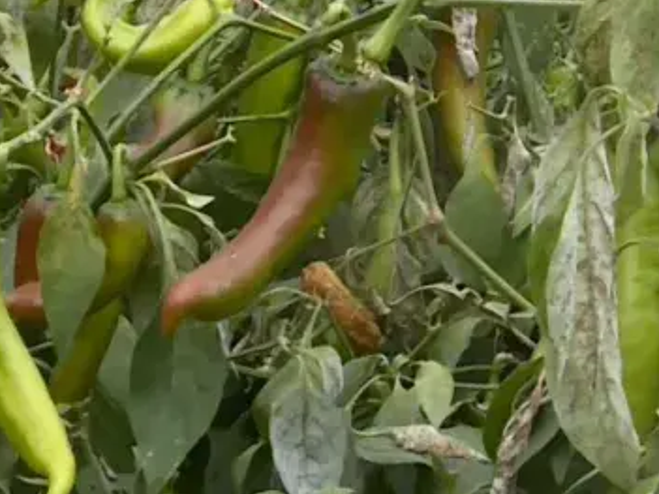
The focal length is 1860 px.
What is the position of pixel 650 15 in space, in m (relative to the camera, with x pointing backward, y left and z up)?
(-0.71, -0.12, 0.09)

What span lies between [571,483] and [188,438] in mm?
192

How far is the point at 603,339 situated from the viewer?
661 millimetres

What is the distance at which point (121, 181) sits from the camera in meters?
0.92

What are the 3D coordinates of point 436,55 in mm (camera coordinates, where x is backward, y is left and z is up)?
(-1172, -67, 121)

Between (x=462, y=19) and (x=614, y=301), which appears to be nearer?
(x=614, y=301)

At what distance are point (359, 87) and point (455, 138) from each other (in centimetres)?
27

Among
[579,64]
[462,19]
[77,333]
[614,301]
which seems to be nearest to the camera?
[614,301]

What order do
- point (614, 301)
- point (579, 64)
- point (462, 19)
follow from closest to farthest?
point (614, 301) → point (579, 64) → point (462, 19)

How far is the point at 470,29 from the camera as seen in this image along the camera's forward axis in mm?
1136

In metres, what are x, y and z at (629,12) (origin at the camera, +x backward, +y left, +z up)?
(-0.72, -0.12, 0.09)

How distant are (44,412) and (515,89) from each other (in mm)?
464

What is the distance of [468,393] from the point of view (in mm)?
1131

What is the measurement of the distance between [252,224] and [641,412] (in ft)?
0.83

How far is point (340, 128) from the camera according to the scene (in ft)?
3.01

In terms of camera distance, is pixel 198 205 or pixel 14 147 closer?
pixel 14 147

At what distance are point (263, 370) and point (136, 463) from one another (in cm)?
11

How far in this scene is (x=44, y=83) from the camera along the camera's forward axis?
121 cm

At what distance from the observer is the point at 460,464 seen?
3.30 ft

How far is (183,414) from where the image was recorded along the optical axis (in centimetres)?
95

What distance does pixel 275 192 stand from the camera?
95 centimetres

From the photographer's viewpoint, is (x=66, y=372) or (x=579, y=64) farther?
(x=66, y=372)

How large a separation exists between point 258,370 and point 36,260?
176 mm
